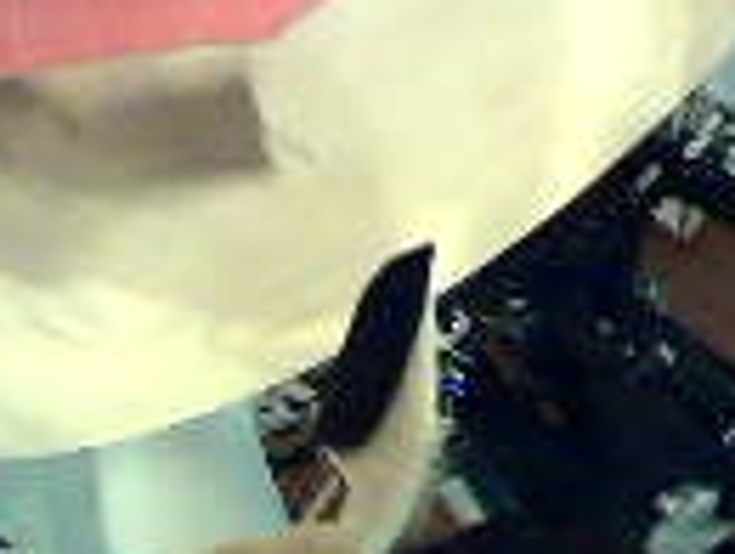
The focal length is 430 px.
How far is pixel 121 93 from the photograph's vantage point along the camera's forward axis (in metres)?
0.073

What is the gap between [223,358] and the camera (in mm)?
164

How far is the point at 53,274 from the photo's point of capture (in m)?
0.107

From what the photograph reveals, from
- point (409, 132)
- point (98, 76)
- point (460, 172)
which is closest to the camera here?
point (98, 76)

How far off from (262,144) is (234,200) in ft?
0.058

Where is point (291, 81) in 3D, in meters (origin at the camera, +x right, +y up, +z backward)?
(-0.017, 0.039, -0.084)

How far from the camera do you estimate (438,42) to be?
89mm

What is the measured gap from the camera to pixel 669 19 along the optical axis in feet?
0.406

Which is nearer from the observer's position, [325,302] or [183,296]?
[183,296]

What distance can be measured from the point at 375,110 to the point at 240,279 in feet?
0.210

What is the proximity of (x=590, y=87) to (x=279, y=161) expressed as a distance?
10.8 centimetres

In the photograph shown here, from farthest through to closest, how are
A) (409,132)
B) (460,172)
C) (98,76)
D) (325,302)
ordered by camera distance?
(325,302)
(460,172)
(409,132)
(98,76)

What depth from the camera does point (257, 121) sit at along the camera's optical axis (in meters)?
0.089

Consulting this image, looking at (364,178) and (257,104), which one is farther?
(364,178)

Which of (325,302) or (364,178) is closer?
(364,178)

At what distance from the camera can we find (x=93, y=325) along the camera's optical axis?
0.128 meters

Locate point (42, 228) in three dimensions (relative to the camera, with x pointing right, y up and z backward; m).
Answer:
(-0.076, 0.001, -0.094)

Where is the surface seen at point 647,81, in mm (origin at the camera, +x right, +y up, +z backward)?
(117, 66, -146)

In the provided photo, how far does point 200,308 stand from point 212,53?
8.3 centimetres

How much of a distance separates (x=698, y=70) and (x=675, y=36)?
0.048m

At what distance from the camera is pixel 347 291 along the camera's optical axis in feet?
0.512

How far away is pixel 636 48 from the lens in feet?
0.412

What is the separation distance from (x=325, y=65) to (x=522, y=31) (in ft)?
0.185
